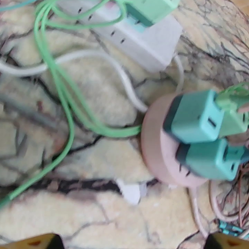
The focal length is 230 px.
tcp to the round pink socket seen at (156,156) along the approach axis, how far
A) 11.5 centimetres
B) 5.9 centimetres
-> A) 11.5 centimetres
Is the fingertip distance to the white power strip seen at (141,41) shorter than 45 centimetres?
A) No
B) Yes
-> B) Yes
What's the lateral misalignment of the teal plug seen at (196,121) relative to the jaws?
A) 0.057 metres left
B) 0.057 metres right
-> B) 0.057 metres right
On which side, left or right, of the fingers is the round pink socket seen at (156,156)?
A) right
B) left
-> A) right
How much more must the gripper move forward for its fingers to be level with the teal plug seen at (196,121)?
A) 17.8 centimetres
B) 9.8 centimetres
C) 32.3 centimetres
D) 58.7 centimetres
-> B) 9.8 centimetres
